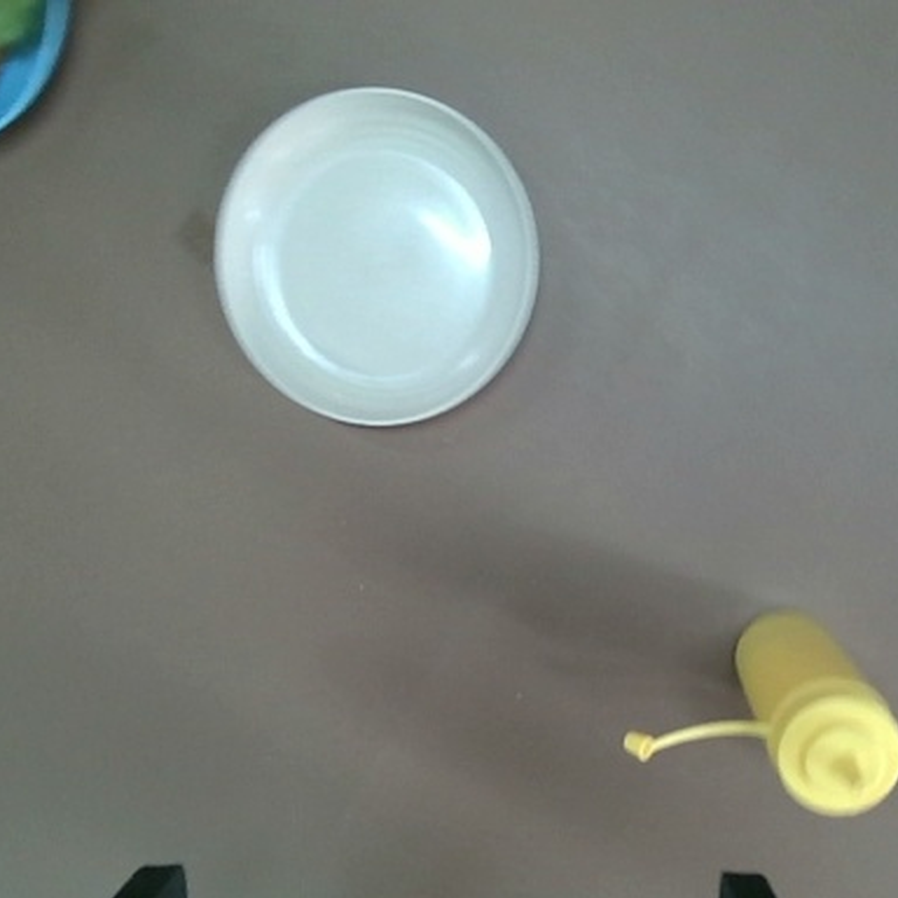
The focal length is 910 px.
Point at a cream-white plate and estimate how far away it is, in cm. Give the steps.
Position in the image: (377, 256)
Endpoints: (376, 90), (376, 424)
Size in the image = 424 - 90 = 334 px
Real size ≈ 19.9 cm
Depth = focal length * real size / size in the image = 910 * 19.9 / 334 = 54.2 cm
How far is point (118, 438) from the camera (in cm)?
62.1
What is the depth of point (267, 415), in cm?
60.7
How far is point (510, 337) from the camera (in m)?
0.562
